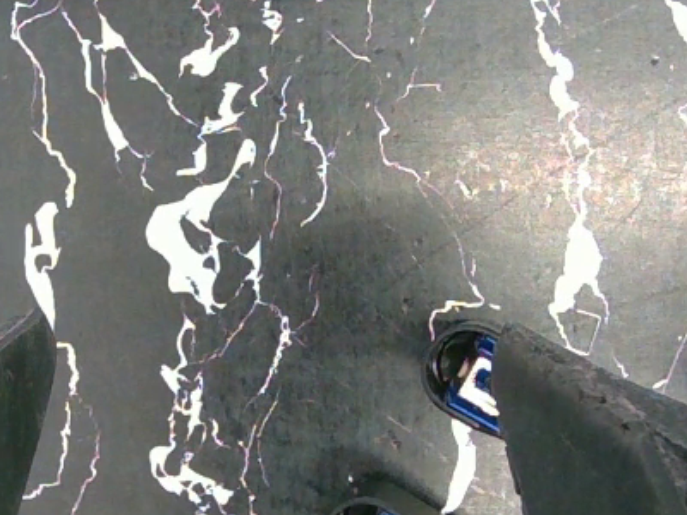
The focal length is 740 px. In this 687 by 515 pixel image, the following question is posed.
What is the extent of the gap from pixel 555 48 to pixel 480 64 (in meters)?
0.023

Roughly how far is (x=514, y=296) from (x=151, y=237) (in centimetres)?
12.0

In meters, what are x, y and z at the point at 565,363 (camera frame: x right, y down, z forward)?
(0.035, 0.017, 0.121)

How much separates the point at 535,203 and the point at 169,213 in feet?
0.388

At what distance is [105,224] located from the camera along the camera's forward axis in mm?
249

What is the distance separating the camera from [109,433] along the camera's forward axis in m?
0.253

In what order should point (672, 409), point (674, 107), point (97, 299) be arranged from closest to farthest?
point (672, 409)
point (674, 107)
point (97, 299)

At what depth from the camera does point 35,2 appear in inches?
9.77

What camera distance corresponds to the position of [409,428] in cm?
24.2

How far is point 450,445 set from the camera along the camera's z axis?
241 millimetres

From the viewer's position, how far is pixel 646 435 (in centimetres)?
9.2

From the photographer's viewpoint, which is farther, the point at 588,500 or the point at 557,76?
the point at 557,76

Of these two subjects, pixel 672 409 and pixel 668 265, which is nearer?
pixel 672 409

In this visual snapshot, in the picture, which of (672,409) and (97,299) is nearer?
(672,409)

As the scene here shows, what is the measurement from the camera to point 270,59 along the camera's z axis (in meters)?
0.241

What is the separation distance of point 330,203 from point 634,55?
0.102 meters

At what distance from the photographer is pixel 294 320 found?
0.244 m

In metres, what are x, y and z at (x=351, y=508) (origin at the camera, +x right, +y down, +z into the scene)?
(0.002, 0.074, 0.222)

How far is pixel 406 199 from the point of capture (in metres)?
0.239

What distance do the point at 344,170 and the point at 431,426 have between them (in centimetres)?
8.7

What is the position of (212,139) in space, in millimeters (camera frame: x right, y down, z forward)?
(-44, -39, 244)

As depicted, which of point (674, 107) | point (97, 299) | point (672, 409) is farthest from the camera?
point (97, 299)

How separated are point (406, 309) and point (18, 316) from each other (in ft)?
0.445
